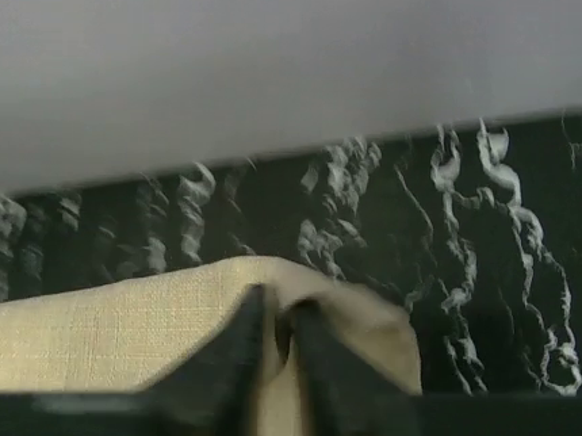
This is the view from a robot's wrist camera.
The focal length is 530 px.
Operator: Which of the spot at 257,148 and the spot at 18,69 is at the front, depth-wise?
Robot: spot at 18,69
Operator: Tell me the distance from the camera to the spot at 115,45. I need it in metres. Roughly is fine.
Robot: 0.33
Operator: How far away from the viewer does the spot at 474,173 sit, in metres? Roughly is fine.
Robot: 0.42
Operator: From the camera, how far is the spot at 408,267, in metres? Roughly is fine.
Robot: 0.41
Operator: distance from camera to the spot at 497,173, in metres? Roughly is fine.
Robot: 0.42
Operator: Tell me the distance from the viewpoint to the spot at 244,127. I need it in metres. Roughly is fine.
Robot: 0.43
